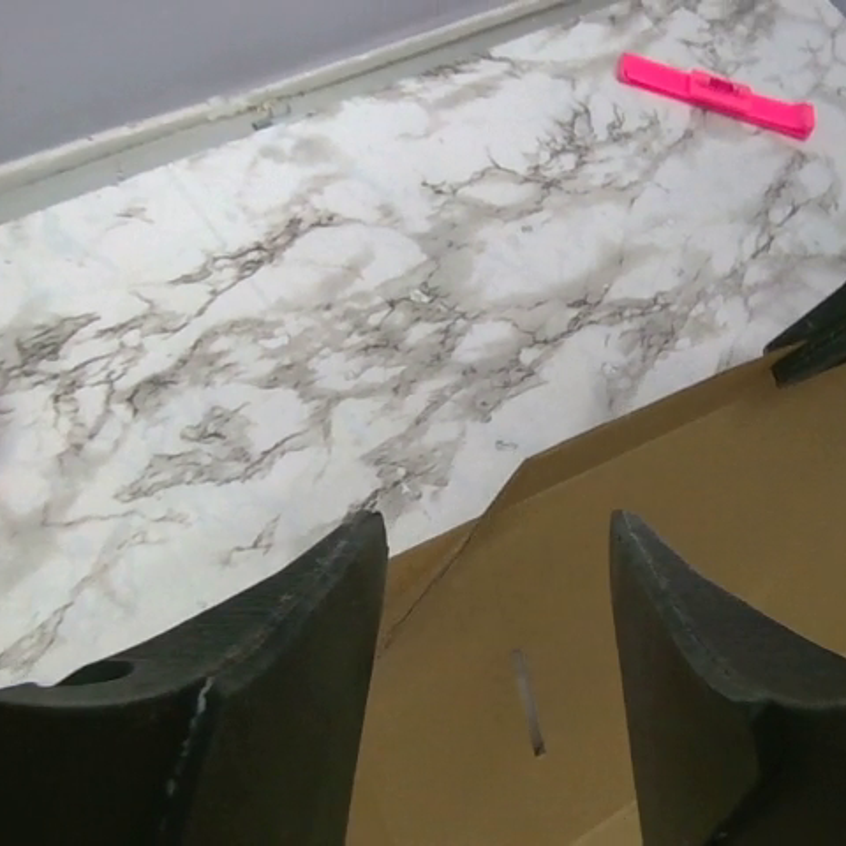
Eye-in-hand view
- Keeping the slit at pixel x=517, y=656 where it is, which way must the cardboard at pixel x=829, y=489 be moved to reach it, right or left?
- left
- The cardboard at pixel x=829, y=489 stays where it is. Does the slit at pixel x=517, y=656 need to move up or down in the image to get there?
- up
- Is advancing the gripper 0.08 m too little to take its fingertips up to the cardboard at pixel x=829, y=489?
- yes
